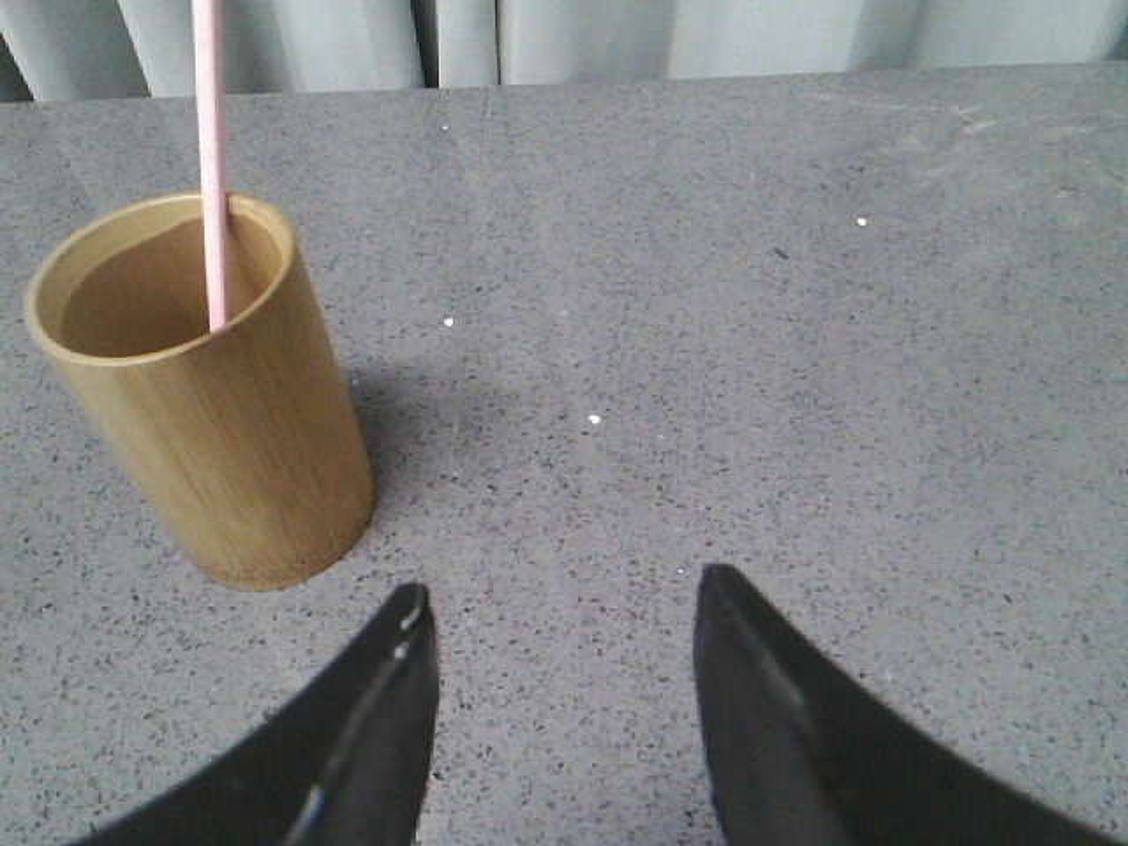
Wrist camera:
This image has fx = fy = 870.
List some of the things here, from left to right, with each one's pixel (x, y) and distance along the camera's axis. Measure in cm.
- pink straw: [219, 318]; 29.7 cm
- brown cup: [244, 437]; 27.1 cm

